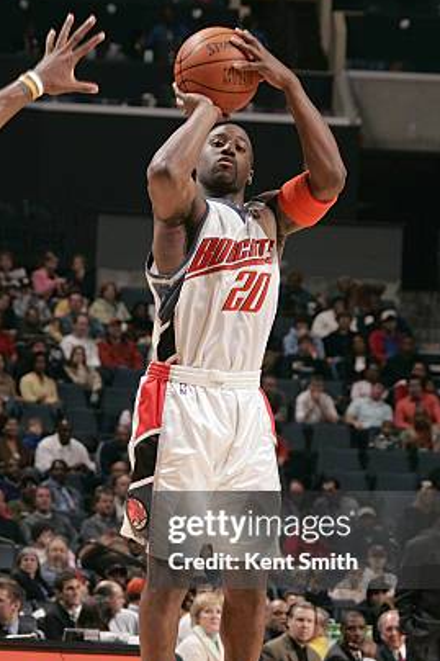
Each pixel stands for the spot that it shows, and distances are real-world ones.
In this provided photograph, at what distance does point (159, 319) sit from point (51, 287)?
16.9m

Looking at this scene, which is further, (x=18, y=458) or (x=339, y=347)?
(x=339, y=347)

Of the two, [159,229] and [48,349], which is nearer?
[159,229]

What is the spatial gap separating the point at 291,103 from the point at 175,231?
0.62 metres

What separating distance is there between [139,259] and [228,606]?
67.9 ft

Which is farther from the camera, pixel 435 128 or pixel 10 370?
pixel 435 128

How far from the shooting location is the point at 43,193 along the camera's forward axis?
93.8 ft

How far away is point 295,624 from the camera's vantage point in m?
14.3

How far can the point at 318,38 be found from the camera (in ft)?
110

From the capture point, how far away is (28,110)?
93.8ft

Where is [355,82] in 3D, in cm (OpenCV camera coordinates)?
(210, -383, 2995)

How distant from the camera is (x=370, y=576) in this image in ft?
53.9

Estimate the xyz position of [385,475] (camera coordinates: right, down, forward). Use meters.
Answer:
(1.72, 1.50, 20.01)

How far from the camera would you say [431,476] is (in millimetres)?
20246

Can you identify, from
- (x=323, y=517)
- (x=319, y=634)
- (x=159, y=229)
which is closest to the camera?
(x=159, y=229)

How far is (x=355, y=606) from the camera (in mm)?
16059

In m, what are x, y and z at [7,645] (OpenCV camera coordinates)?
(-1.35, 2.00, 12.24)

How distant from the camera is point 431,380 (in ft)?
76.5

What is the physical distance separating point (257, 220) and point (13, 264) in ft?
60.4

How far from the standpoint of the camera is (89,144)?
1133 inches

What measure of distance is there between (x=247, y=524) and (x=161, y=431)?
0.45 m

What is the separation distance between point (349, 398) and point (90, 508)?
16.3ft

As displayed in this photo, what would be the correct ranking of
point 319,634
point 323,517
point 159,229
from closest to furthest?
point 159,229
point 319,634
point 323,517
